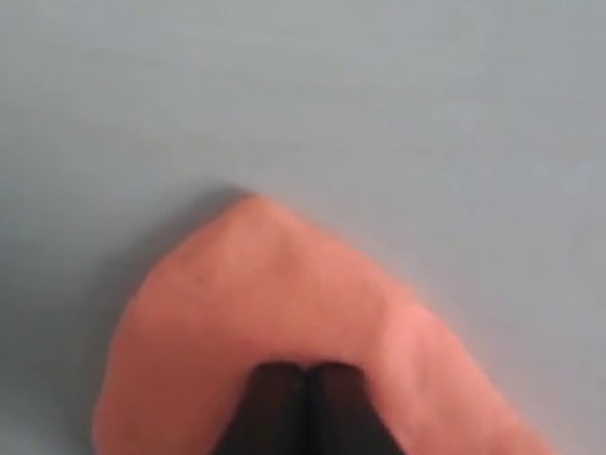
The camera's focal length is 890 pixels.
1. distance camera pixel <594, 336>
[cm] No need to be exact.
approximately 10 centimeters
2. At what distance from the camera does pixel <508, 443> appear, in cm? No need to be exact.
approximately 10 centimeters
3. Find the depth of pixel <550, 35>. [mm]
approximately 94 millimeters
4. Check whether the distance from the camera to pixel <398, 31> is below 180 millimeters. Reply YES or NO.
YES
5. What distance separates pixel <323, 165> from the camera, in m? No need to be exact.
approximately 0.10 meters
